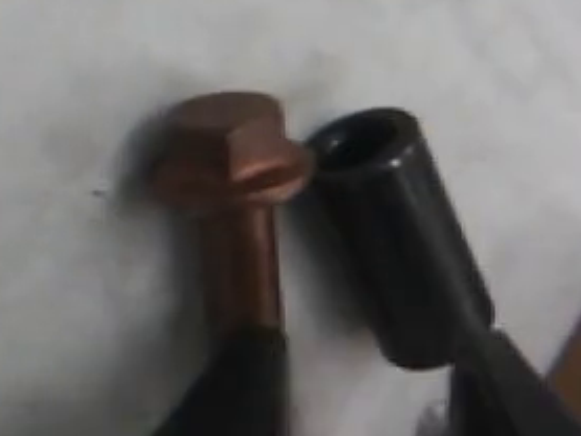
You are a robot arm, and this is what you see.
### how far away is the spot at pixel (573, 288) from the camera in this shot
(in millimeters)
177 mm.

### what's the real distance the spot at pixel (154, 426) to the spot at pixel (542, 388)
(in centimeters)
5.4 cm.

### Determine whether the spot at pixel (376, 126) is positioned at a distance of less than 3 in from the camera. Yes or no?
No.

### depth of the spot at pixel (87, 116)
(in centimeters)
12.1 cm.

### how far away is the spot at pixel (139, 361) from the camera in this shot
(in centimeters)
13.1 cm.

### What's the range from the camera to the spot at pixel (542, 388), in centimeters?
10.2 cm.

